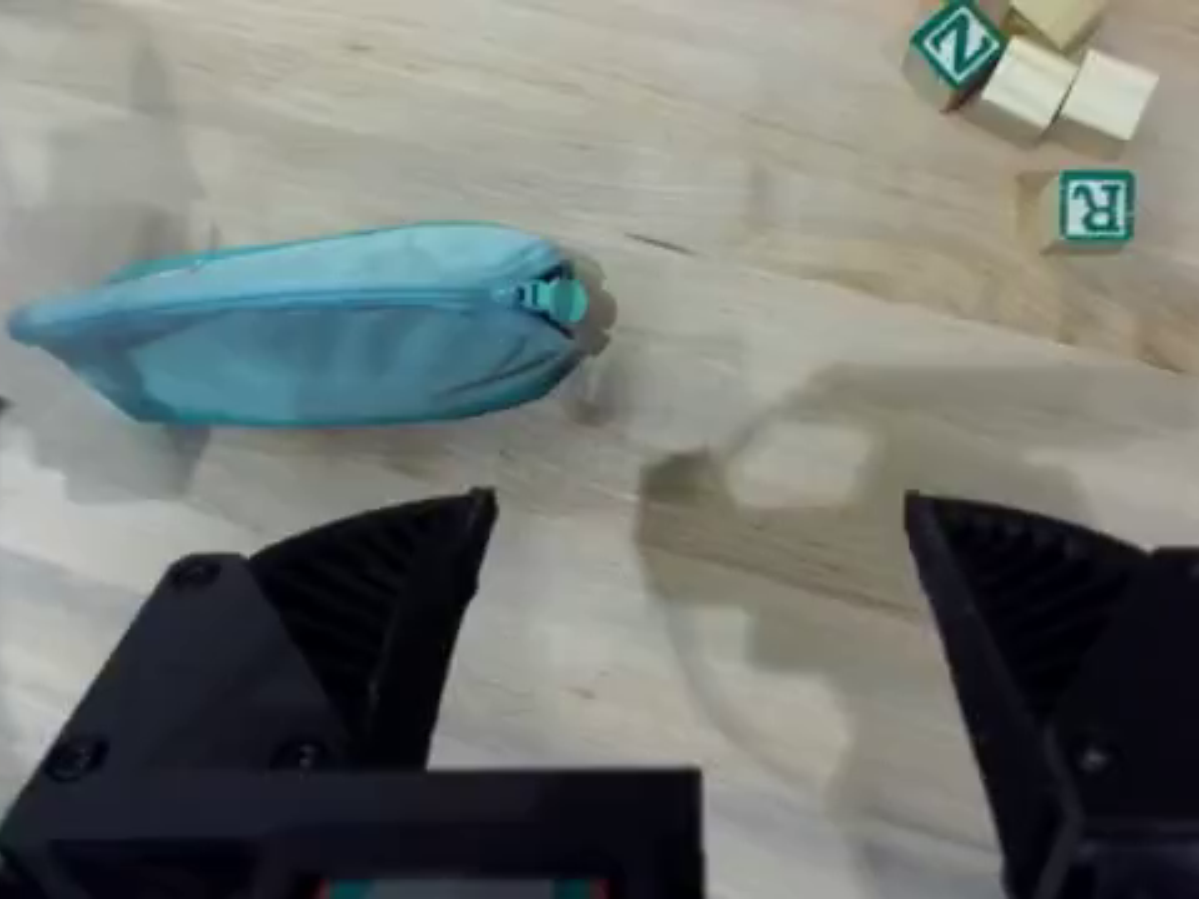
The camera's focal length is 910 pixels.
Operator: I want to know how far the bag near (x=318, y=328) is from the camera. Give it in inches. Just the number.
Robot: 14.1
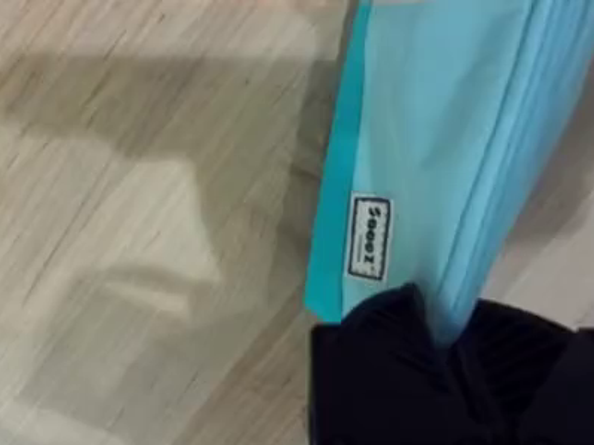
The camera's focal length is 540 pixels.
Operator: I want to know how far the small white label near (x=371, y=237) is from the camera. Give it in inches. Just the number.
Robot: 7.8
